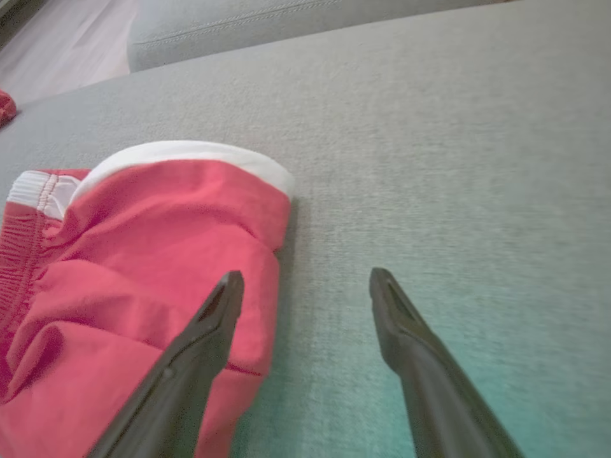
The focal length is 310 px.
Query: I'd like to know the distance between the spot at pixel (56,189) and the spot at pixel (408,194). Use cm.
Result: It comes to 17.3 cm.
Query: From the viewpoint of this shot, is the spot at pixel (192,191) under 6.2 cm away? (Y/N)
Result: N
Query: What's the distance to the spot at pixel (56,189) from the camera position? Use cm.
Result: It's about 15.0 cm away.
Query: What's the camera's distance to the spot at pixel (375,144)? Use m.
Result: 0.183 m from the camera.
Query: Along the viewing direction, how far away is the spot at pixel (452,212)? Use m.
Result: That's 0.149 m.
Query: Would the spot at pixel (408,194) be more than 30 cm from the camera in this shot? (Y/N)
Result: N
